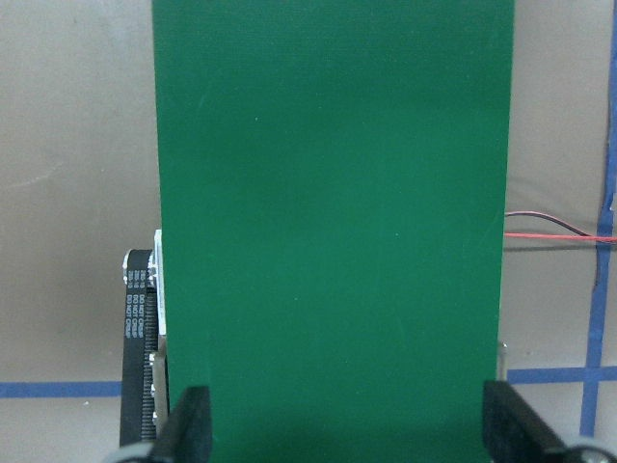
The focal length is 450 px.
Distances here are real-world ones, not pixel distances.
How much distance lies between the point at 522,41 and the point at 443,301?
0.543 ft

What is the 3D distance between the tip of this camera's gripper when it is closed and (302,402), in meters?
0.049

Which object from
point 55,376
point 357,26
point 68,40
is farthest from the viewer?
point 55,376

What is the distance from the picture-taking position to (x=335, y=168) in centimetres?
18.8

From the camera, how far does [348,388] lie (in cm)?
20.1

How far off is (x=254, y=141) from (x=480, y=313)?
12.4 cm

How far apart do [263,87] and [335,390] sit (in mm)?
136

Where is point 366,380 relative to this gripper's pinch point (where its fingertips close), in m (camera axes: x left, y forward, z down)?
(-0.013, 0.042, 0.009)

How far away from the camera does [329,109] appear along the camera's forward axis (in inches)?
7.30

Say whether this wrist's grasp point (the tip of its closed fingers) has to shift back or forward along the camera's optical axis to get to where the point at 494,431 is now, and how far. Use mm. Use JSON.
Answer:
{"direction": "back", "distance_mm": 23}

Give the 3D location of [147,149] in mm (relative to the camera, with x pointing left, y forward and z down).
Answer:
(96, 255, -45)

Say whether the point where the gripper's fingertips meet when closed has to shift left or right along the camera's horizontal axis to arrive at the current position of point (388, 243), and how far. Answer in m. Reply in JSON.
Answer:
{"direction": "right", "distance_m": 0.021}

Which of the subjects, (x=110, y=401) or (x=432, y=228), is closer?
(x=432, y=228)

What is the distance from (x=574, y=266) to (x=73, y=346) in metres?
0.310

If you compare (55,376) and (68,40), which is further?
(55,376)

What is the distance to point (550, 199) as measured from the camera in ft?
0.886

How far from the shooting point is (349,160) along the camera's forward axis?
188 millimetres

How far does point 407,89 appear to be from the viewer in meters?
0.185

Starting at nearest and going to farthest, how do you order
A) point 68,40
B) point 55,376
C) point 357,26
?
point 357,26
point 68,40
point 55,376

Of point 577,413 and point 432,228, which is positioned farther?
point 577,413

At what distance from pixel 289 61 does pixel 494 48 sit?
84 millimetres

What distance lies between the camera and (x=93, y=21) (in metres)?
0.245

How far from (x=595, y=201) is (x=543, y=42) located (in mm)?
100

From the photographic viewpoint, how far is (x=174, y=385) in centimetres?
19.7

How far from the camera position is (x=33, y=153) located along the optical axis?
0.252 metres

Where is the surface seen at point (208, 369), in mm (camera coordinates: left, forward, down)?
(47, 197, 63)

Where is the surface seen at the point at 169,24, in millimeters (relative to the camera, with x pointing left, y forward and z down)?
(58, 177, -81)
